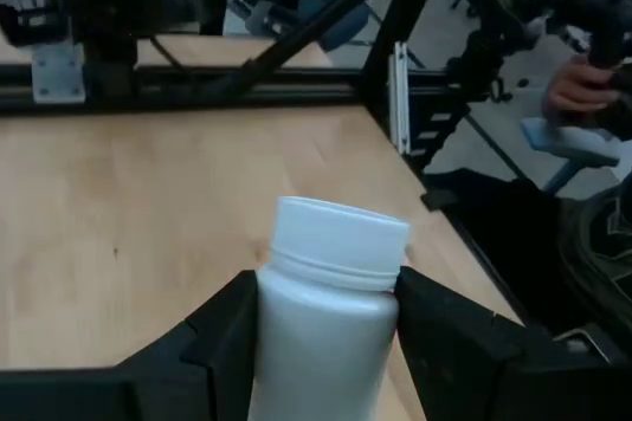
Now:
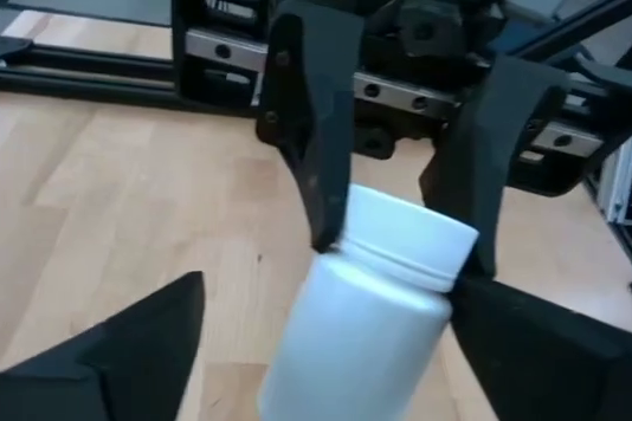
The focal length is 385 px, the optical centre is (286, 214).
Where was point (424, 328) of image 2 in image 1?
moved
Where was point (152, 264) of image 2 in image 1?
out of view
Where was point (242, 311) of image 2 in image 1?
[109, 306]
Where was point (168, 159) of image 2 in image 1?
out of view
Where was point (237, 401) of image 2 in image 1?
hidden
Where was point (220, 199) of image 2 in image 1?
[58, 204]
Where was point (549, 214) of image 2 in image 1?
[360, 157]
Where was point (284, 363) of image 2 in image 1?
moved
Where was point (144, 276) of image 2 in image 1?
out of view
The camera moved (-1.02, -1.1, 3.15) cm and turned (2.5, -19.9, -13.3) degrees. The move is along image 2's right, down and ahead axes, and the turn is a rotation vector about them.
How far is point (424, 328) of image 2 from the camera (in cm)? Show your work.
In image 1: it moved, so can't triangulate
Estimated depth ~ 8.9 cm
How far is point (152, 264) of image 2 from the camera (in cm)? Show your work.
In image 1: out of view, so can't triangulate
Estimated depth ~ 31.7 cm
